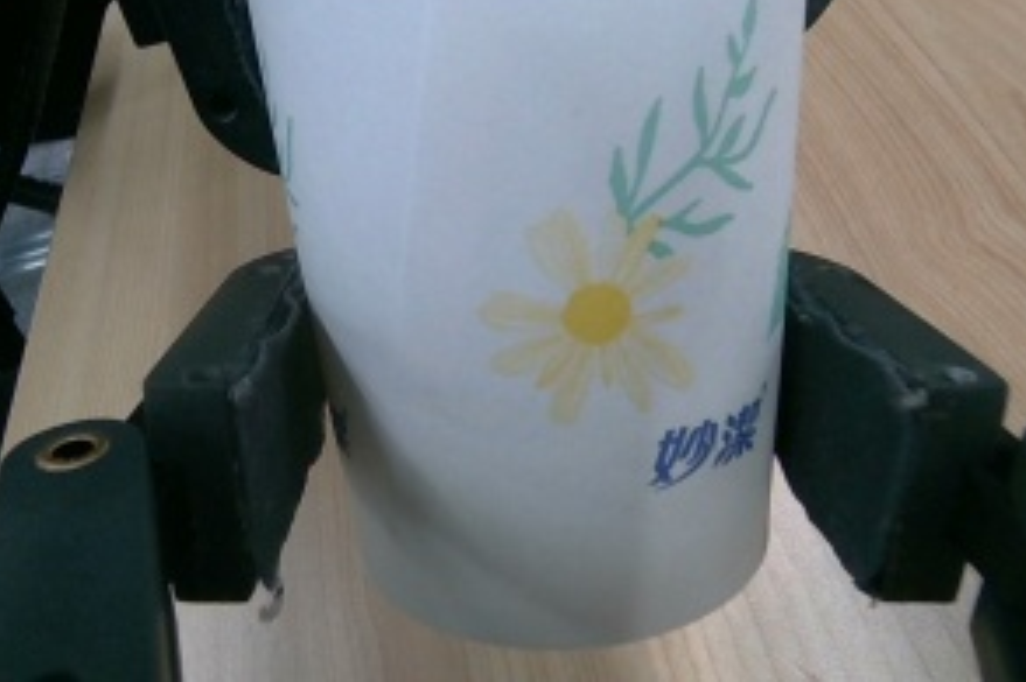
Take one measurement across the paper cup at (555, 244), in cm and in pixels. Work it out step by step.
Physical size ≈ 4.6 cm
Edge pixels: (299, 244), (782, 244)
Size in pixels = 782 - 299 = 483 px
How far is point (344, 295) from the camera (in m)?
0.07
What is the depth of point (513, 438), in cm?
8.1
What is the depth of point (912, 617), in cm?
16.2
